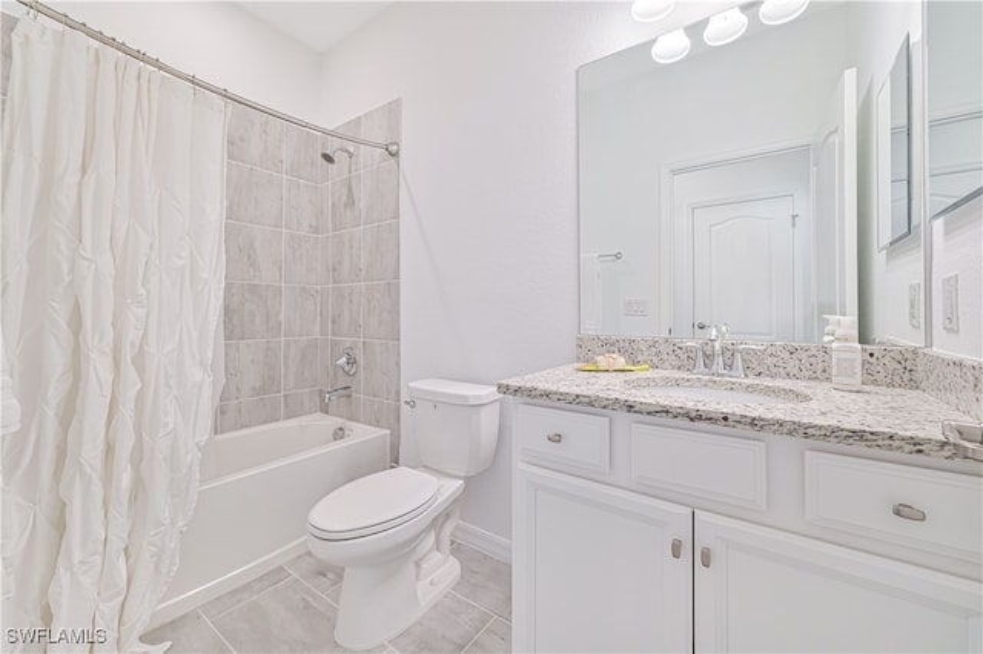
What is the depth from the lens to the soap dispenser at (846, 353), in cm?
100.1
